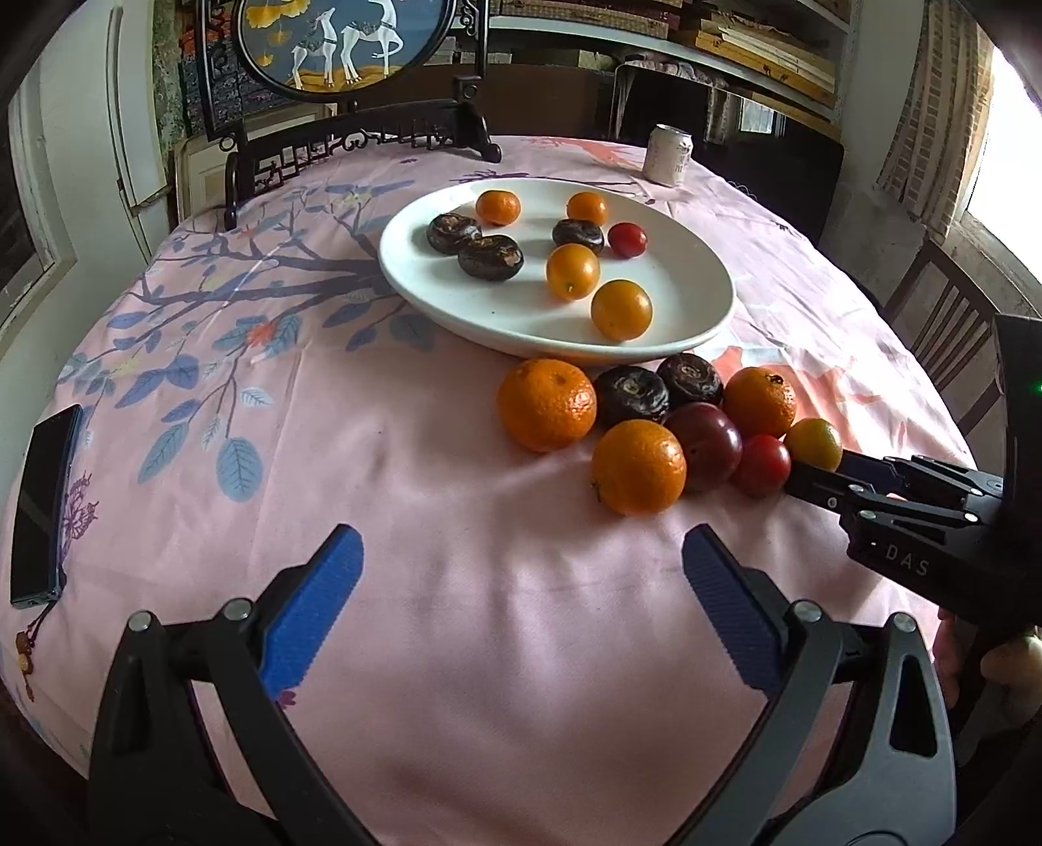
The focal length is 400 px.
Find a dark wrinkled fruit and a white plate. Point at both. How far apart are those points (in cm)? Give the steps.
Dark wrinkled fruit: pixel (493, 256), depth: about 24.8 cm
White plate: pixel (519, 318), depth: about 23.9 cm
Gap in the image plane: about 4.8 cm
Depth gap = 24.8 - 23.9 = 0.9 cm
Total distance = sqrt(gap in the image plane^2 + depth gap^2) = sqrt(4.8^2 + 0.9^2) = 4.9 cm
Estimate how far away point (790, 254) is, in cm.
37.8
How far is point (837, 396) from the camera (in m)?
0.226
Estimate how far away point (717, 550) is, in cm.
9.0
